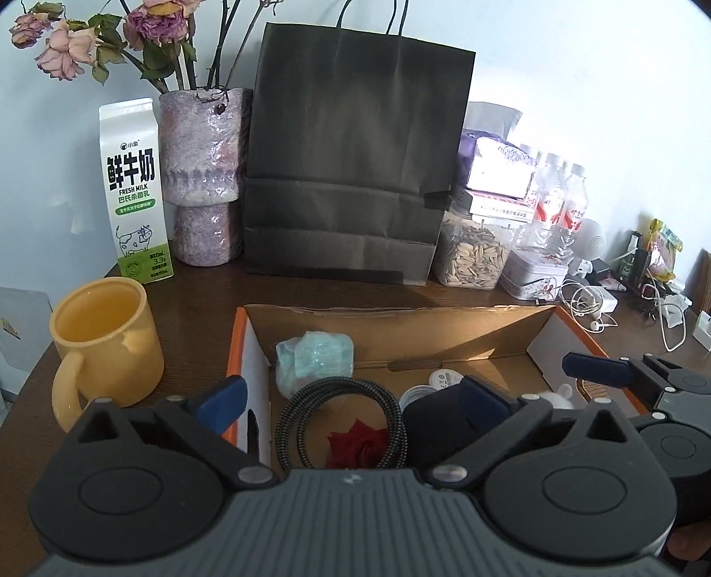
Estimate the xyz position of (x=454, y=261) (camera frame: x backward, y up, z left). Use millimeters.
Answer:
(-448, 49, -142)

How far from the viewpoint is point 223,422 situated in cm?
11.2

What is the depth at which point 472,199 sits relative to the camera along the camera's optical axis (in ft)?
1.194

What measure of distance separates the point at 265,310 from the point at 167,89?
0.312m

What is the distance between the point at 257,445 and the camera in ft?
0.642

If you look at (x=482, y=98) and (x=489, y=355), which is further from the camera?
(x=482, y=98)

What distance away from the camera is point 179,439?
2.76 inches

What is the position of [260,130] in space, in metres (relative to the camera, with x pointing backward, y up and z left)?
(-0.347, 0.196, 0.110)

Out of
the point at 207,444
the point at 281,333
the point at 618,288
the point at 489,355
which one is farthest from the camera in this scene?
the point at 618,288

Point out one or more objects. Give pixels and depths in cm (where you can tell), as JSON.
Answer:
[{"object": "dark wooden table", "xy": [201, 284], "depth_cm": 39.7}, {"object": "black-and-grey braided cable coil", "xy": [343, 420]}, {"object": "pale yellow ceramic mug", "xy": [106, 341], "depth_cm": 18.8}, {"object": "small red artificial flower", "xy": [359, 448], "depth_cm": 20.1}]

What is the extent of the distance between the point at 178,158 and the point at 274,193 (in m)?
0.130

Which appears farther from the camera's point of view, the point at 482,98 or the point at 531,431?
the point at 482,98

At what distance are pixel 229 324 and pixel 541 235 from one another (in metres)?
0.517

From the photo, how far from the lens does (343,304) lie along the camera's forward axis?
408 mm

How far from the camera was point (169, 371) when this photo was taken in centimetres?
27.0

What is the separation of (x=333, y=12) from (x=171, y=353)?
480 mm

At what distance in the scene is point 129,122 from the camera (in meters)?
0.274

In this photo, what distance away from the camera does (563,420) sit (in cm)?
7.8
